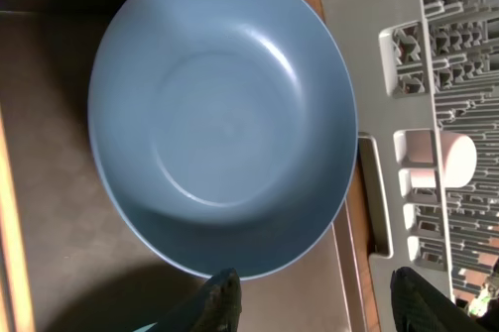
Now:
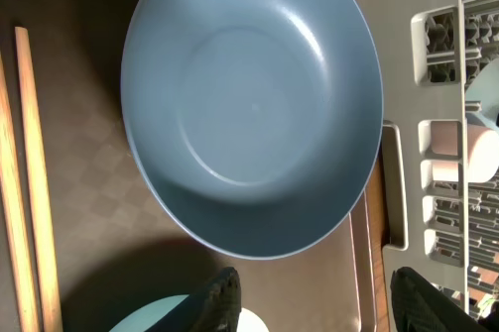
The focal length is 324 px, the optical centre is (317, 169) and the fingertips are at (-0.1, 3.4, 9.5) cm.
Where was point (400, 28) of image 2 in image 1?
[369, 43]
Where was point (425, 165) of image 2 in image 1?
[402, 173]
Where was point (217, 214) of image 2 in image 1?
[196, 238]
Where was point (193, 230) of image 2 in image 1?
[170, 255]
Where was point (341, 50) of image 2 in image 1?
[312, 68]
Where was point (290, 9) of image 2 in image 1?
[260, 33]
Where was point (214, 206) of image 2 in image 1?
[192, 230]
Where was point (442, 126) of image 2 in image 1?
[417, 135]
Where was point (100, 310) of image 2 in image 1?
out of view
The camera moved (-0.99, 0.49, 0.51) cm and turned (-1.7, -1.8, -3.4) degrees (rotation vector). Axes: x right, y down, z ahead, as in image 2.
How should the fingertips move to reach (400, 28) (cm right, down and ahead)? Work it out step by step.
In image 1: (369, 43)
Lens distortion: small
Corrected for the turn = (369, 43) rotated by (1.7, 1.8, 3.4) degrees = (388, 35)
Disparity in x = 388 - 400 = -12 px
Pixels from centre = 388 - 317 = 71 px
Depth = (focal length × move right - pixels from centre × move ahead) / disparity = (324 × (-0.99) - 71 × 0.51) / (-12) = (-320.76 - 36.21) / (-12) = -356.97 / (-12) = 29.7 cm
Right of the camera ≈ 7.7 cm
Down from the camera ≈ -13.2 cm
From the fingertips = (right, down, depth) - fingertips = (7.7, -13.2, 29.7) - (-0.1, 3.4, 9.5) = (7.8, -16.6, 20.2) cm
Between the fingers? no
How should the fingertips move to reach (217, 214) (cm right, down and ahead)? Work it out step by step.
In image 1: (196, 238)
Lens distortion: small, but there's too little parallax to triangulate reliably
Estimated depth ≈ 21.9 cm
Right of the camera = (x - centre x) × depth / focal length = (217 - 317) × 21.9 / 324 = -6.8 cm
Down from the camera = (y - centre y) × depth / focal length = (214 - 169) × 21.9 / 324 = 3.0 cm
From the fingertips = (right, down, depth) - fingertips = (-6.8, 3.0, 21.9) - (-0.1, 3.4, 9.5) = (-6.7, -0.4, 12.4) cm
Between the fingers? no
